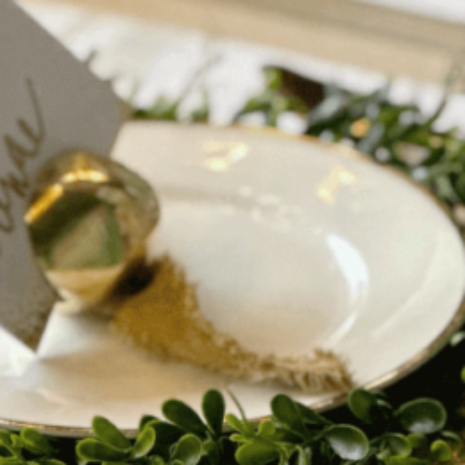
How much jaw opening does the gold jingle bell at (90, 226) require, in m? It measures about 0.045 metres.
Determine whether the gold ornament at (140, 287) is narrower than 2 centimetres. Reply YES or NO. NO.
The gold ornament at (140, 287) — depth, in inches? 36.1 inches from the camera.
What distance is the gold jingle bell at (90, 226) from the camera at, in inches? Depth: 35.3 inches.
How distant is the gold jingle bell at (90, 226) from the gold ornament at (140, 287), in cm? roughly 3.1 centimetres
